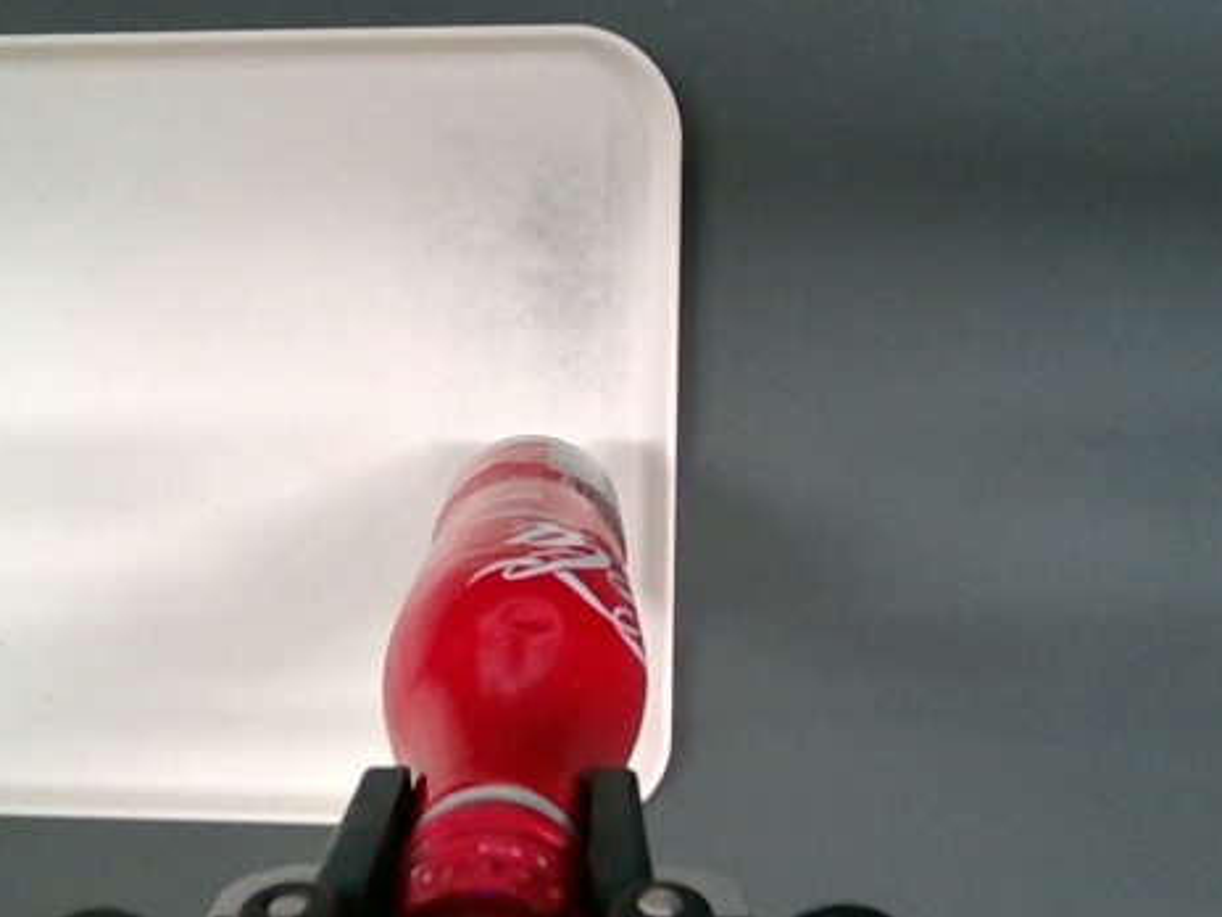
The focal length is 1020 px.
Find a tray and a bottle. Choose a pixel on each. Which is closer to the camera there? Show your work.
Tray: pixel (106, 346), depth ≈ 33.9 cm
Bottle: pixel (517, 662), depth ≈ 17.0 cm
Compare the depths: 17.0 < 33.9
Closer to the camera: bottle
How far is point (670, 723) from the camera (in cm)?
35.8
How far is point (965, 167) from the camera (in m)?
0.319
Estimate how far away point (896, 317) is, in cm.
32.9
